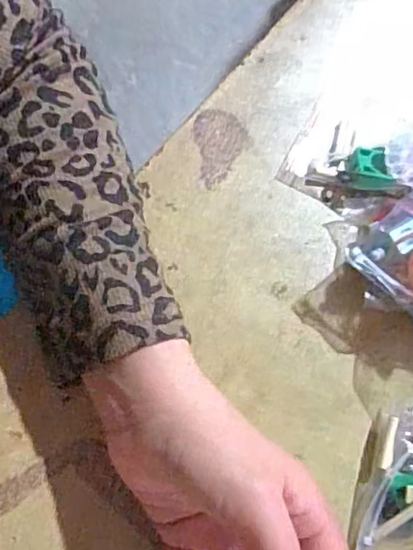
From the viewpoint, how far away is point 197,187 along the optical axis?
14.21 inches

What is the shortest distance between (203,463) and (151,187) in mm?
185

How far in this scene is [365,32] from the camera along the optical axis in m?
0.407

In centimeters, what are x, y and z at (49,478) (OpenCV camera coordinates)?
(-9.0, 11.7, 29.9)

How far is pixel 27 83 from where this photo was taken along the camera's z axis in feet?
0.937

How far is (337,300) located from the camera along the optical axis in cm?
34.9

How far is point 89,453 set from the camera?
30.7 centimetres

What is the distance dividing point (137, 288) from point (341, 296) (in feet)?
0.460

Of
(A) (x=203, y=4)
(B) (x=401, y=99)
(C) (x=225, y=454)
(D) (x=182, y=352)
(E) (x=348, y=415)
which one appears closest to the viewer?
(C) (x=225, y=454)

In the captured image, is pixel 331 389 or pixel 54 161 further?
pixel 331 389

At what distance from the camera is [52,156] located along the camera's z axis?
0.926 feet

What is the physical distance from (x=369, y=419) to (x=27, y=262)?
214 mm

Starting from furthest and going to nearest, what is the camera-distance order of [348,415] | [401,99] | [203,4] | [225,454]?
[203,4] → [401,99] → [348,415] → [225,454]

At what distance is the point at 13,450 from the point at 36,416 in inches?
0.91

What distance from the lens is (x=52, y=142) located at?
0.284 m

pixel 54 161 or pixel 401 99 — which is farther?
pixel 401 99

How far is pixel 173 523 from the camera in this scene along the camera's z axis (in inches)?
11.00

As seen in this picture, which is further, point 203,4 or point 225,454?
point 203,4

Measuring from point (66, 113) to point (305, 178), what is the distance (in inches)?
6.18

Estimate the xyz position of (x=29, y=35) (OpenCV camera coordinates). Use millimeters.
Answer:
(-91, -120, 287)

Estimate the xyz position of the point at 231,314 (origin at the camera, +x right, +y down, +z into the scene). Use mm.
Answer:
(13, 25, 340)

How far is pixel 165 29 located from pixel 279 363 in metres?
1.076

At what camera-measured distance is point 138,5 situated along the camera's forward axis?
1.248 m
